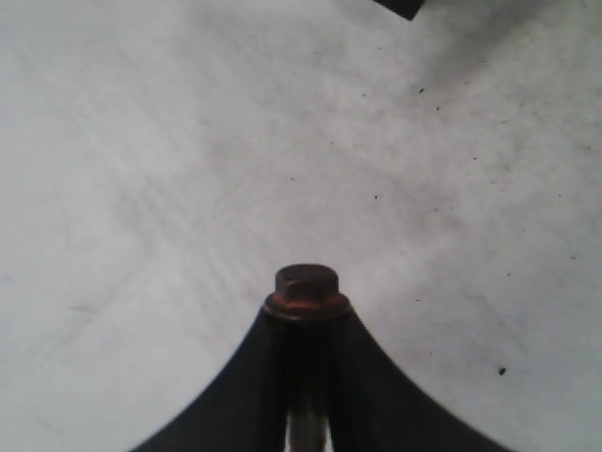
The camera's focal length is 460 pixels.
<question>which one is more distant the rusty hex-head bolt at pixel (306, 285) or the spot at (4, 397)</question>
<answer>The spot at (4, 397) is deeper.</answer>
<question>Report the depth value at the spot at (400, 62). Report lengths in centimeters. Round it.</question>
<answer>25 cm or so.</answer>
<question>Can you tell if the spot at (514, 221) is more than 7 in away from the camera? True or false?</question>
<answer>true</answer>
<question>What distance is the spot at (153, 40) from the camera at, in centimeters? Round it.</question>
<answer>The camera is 26 cm from the spot at (153, 40).</answer>
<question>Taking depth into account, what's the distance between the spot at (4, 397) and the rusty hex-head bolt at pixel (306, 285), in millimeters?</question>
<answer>I get 212 mm.</answer>
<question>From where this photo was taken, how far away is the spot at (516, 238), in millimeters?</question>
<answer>I'd estimate 230 mm.</answer>
